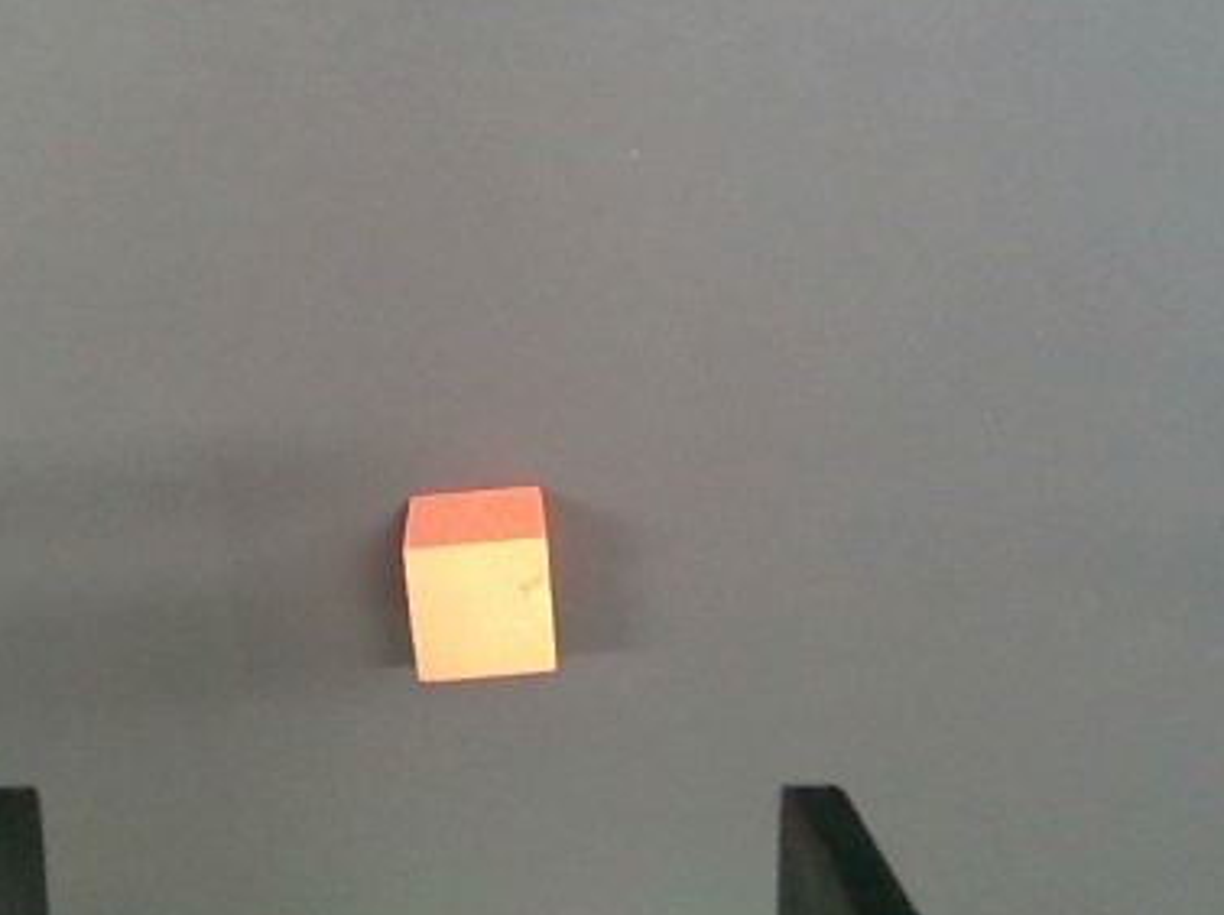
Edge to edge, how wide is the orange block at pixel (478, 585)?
~61 millimeters

